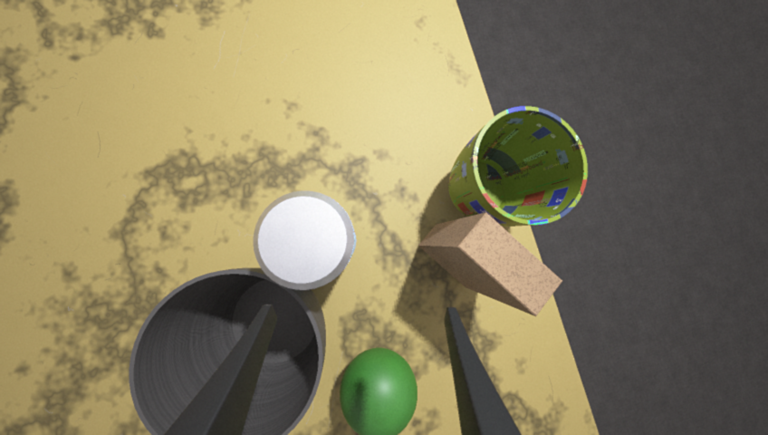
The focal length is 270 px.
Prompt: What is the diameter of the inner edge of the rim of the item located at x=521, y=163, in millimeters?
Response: ~83mm

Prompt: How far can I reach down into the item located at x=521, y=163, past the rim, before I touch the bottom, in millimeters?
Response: ~89mm

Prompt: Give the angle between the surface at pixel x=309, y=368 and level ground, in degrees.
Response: ~80 deg

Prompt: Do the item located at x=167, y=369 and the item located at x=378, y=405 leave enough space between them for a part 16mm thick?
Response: yes

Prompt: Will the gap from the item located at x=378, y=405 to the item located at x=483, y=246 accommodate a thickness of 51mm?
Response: yes

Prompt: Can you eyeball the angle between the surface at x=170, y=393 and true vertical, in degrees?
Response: ~4 deg

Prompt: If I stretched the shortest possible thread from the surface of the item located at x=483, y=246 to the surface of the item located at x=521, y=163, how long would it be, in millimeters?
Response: ~14mm

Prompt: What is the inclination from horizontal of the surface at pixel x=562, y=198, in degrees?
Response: ~89 deg

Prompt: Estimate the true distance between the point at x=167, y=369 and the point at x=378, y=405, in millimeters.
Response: ~149mm

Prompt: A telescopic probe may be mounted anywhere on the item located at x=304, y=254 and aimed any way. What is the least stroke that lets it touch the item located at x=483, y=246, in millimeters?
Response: ~64mm

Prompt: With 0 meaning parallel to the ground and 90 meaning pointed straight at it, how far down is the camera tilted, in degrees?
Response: ~82 deg

